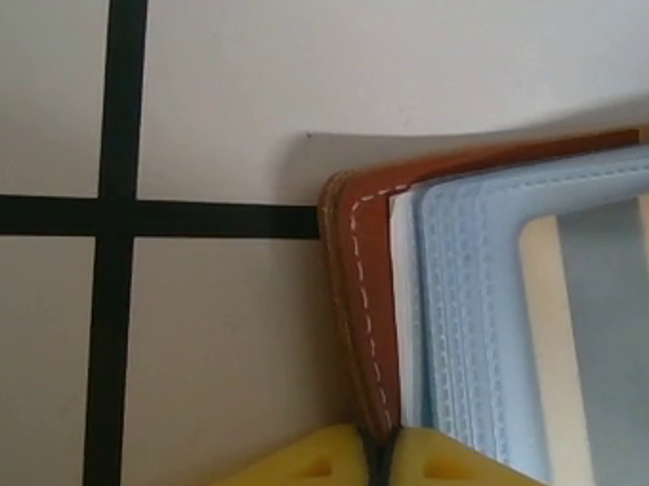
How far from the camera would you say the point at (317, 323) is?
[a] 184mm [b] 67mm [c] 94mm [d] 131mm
c
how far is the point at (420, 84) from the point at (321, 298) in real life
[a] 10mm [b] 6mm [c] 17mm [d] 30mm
d
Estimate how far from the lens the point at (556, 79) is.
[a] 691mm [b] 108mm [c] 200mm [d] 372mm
b
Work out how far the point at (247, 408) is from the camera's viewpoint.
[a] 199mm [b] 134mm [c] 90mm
c
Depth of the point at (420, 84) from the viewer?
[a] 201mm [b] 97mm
b
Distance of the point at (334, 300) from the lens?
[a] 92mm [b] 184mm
a
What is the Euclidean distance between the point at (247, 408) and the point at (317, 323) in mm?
13mm
